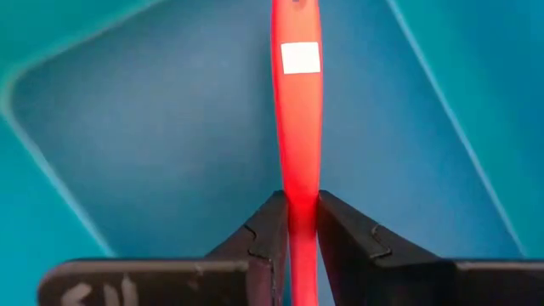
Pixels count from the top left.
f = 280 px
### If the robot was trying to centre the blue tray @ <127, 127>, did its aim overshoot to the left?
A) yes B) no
B

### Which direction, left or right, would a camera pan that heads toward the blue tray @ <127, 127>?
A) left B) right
A

